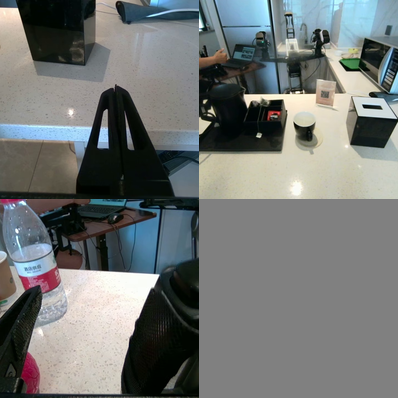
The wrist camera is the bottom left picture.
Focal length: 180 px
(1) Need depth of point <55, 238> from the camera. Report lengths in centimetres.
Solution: 95.2
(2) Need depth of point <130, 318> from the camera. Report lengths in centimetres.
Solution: 31.1
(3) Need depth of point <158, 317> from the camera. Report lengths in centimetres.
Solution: 7.1
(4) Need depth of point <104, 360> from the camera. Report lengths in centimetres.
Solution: 25.0
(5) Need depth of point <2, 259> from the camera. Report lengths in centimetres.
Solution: 34.8
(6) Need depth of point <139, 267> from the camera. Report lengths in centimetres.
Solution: 170.5
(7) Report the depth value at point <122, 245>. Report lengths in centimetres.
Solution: 160.8
